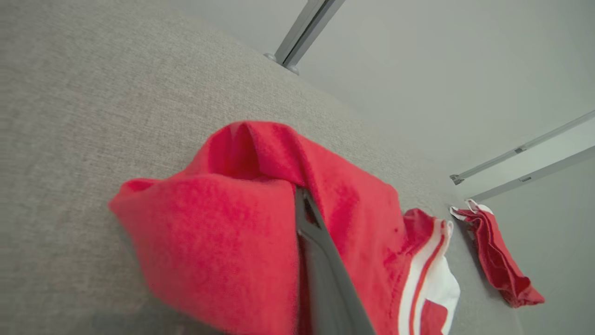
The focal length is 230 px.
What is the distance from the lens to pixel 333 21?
1.349 ft

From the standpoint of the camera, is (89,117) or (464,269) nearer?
(89,117)

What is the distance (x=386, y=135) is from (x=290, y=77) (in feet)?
0.56

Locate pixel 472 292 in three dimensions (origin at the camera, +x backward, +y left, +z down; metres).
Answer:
(-0.261, -0.211, 0.157)

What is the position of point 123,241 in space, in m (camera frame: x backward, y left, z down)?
(-0.093, 0.072, 0.034)

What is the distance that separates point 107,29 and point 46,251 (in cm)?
12.6

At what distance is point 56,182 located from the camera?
8.7 cm

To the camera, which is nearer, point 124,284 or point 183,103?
point 124,284

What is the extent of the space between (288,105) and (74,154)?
0.16 meters

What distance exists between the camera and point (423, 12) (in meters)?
0.40

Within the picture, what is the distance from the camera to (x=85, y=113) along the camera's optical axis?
0.10 m

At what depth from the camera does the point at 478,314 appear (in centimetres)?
24.6

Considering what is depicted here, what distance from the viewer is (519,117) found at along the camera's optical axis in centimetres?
68.6

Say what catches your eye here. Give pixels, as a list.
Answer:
- bunched red garment (222, 233)

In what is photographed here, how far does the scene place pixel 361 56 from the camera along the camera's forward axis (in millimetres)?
484

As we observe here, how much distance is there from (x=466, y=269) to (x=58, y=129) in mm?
395

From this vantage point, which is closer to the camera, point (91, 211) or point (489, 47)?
point (91, 211)

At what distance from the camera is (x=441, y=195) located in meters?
0.35
